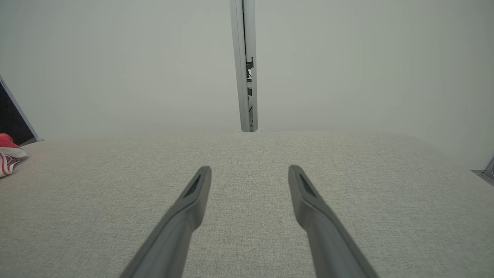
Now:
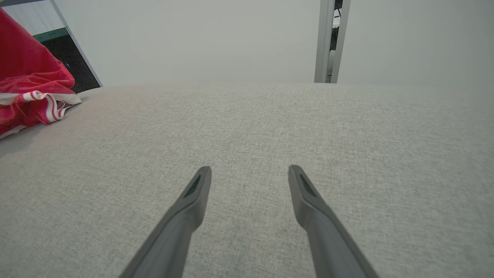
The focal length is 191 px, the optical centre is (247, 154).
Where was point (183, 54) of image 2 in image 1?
[127, 108]
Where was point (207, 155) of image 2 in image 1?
[147, 190]
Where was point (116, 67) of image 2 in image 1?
[55, 119]
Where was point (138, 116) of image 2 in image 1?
[89, 167]
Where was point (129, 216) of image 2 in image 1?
[91, 236]
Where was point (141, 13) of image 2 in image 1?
[86, 74]
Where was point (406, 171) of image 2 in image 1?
[264, 185]
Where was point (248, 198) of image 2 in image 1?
hidden
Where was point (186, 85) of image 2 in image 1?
[131, 138]
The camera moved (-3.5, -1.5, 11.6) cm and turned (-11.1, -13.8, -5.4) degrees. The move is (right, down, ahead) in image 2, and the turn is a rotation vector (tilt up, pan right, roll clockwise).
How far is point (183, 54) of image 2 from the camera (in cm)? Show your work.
Same point in image 1: (127, 108)
Lens distortion: small
Without the rotation = (127, 108) rotated by (11.1, 13.8, 5.4) degrees = (184, 65)
Parallax in y = 65 - 54 = 11 px
Pixels from centre = 65 - 154 = -89 px
Depth = (focal length · move down - pixels from centre · move ahead) / parallax = (191 · (-1.5) - (-89) · 11.6) / 11 = (-286.5 - (-1032.4)) / 11 = 745.9 / 11 = 67.8 cm
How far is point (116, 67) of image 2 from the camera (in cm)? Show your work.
Same point in image 1: (55, 119)
Lens distortion: too large to triangulate
Depth by eye ≈ 80.3 cm
